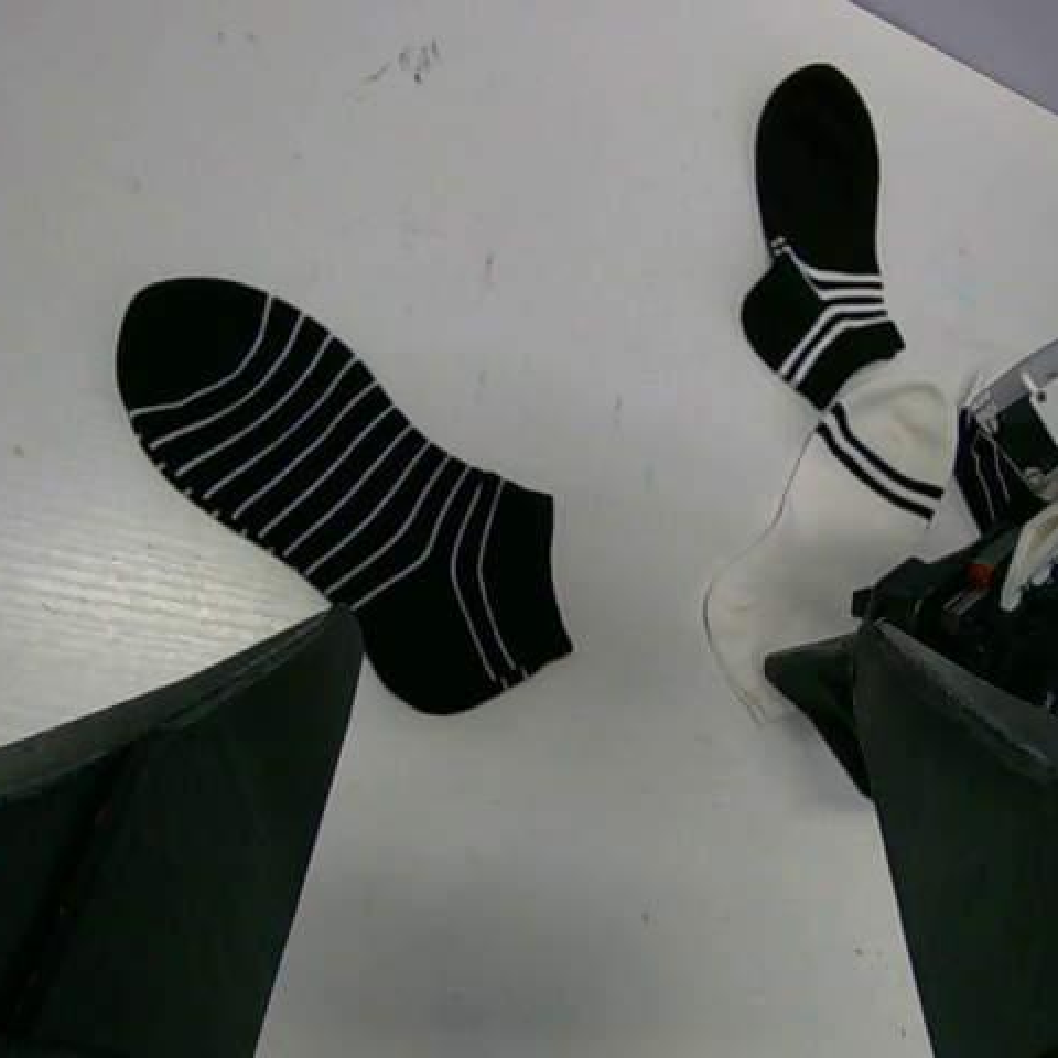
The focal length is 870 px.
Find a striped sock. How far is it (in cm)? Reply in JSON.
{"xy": [256, 413], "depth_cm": 33.0}
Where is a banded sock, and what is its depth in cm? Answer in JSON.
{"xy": [814, 318], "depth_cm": 45.3}
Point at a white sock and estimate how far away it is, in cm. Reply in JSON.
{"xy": [869, 479], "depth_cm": 45.1}
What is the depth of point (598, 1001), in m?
0.34
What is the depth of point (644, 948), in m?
0.35
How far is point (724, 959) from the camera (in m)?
0.36
